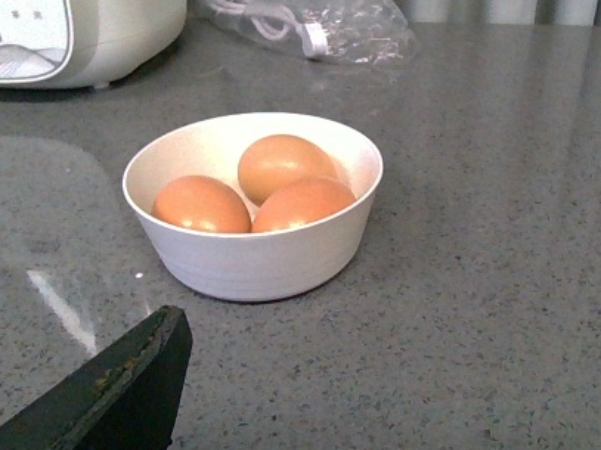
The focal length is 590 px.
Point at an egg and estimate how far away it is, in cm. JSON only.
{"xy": [203, 204], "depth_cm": 25.3}
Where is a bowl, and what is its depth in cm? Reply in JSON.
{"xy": [248, 266], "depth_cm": 23.7}
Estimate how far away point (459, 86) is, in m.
0.501
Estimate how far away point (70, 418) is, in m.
0.070
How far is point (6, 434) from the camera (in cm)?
6.8
